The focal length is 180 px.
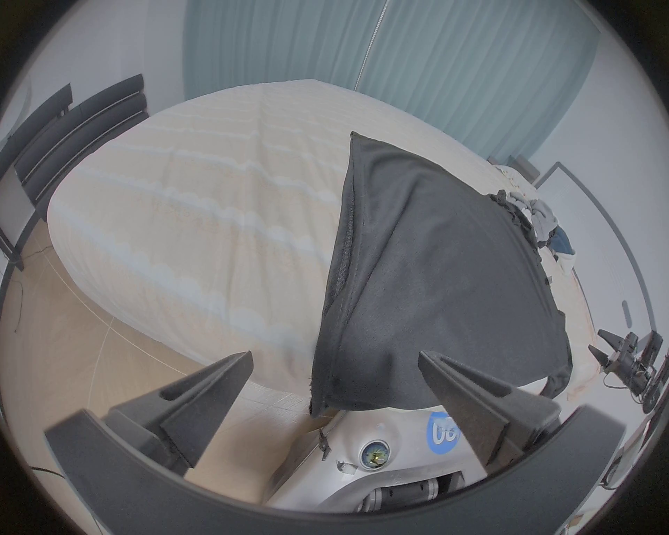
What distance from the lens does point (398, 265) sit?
17.0 cm

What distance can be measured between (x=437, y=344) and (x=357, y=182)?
21.2 centimetres

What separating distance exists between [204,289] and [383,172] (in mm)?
278

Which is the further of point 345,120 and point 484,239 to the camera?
point 345,120

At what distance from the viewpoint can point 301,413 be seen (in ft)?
1.319

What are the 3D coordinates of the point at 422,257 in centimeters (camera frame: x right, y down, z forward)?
(9.6, -1.1, 18.5)

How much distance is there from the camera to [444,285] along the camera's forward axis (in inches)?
6.82

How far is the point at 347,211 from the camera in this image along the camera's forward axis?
19.2cm

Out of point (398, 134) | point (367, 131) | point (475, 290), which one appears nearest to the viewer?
point (475, 290)

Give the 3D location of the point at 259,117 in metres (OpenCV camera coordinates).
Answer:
(-0.146, -0.294, 0.274)

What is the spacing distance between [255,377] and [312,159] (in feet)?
0.878

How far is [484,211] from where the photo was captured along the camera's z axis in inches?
12.43

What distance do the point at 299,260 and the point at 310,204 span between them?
7.2cm

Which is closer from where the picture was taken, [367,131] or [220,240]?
[220,240]

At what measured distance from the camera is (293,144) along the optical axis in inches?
9.62

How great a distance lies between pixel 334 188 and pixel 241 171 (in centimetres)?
11.4

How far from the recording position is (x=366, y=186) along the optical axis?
22.5cm

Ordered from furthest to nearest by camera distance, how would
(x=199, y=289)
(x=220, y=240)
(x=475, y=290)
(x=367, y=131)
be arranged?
(x=367, y=131) → (x=475, y=290) → (x=220, y=240) → (x=199, y=289)

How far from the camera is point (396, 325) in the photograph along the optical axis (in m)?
0.139

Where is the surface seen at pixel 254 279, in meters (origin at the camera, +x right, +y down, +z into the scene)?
(-0.060, 0.009, 0.129)

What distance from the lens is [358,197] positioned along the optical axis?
209mm

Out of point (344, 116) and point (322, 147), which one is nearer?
point (322, 147)

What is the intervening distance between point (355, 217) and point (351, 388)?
161mm
